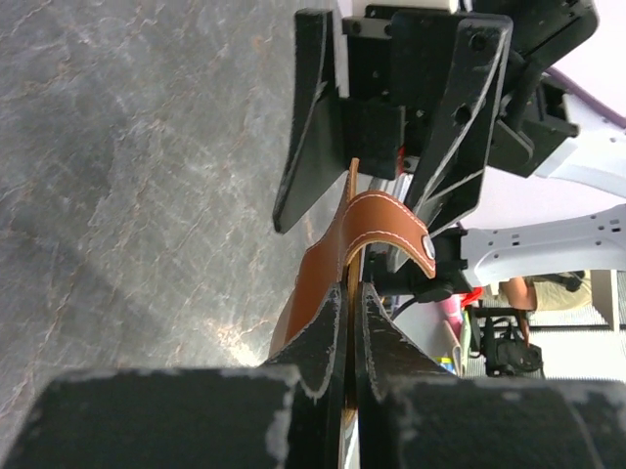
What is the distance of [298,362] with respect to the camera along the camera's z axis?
8.0cm

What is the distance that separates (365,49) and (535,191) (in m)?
0.632

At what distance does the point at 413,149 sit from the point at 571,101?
0.547ft

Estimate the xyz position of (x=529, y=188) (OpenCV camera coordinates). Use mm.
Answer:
(404, -87, 750)

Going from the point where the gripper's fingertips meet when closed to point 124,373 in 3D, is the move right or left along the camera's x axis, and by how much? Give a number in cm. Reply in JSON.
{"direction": "left", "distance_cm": 2.9}

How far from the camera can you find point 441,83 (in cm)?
22.1

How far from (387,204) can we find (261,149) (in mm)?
295

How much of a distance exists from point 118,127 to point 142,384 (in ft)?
0.959

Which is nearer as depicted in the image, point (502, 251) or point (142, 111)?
point (142, 111)

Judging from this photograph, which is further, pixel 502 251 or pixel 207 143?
pixel 502 251

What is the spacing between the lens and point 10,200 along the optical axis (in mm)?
233

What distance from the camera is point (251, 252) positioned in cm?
39.5

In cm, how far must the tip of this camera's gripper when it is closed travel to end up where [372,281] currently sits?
44.8

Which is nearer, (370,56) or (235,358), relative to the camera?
(370,56)

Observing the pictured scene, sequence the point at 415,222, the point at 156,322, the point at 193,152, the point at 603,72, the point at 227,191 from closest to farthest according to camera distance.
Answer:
the point at 415,222 → the point at 156,322 → the point at 193,152 → the point at 227,191 → the point at 603,72

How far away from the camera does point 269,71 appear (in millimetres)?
452

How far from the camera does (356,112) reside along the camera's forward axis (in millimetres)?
257

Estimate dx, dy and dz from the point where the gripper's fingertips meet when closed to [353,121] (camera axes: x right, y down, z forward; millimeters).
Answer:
(11, -89, 113)

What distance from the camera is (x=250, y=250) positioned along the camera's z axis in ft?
1.298

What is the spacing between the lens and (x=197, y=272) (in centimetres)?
33.7

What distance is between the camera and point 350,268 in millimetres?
141

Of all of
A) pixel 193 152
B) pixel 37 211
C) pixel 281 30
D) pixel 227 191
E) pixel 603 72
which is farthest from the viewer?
pixel 603 72

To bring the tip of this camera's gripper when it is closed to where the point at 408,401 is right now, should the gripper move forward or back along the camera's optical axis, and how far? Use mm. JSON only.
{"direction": "back", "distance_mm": 116}

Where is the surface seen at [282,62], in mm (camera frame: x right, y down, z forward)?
(-33, -191, 475)

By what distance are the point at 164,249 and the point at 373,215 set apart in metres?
0.209

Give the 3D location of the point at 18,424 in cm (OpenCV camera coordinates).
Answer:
(-14.5, 9.5, 22.5)

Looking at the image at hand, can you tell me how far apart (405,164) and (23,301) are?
225mm
